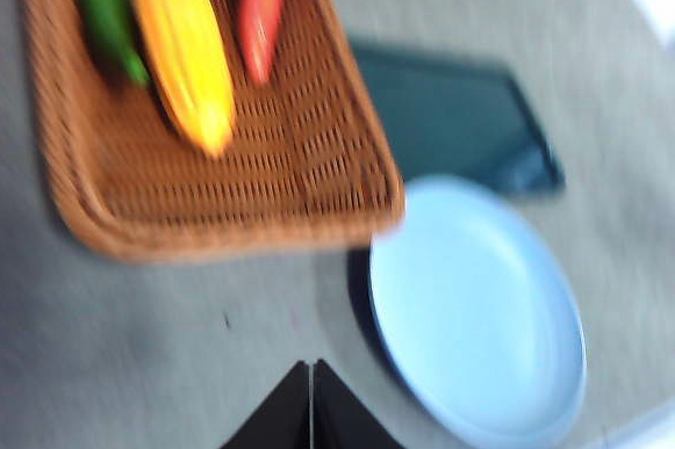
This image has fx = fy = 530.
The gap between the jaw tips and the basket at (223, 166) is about 23.5 cm.
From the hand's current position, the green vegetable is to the left.
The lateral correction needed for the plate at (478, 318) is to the right.
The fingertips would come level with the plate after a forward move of 25.8 cm.
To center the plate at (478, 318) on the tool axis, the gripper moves 12.7 cm to the right and 12.3 cm down.
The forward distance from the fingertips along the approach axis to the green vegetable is 23.1 cm.
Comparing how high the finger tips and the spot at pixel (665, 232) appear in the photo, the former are lower.
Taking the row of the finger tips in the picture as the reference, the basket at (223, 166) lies above it.
